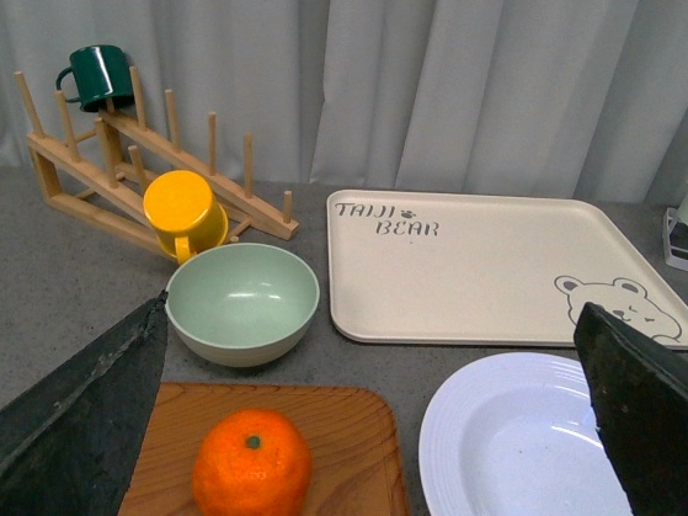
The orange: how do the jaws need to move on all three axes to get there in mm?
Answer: left: 51, down: 194, forward: 100
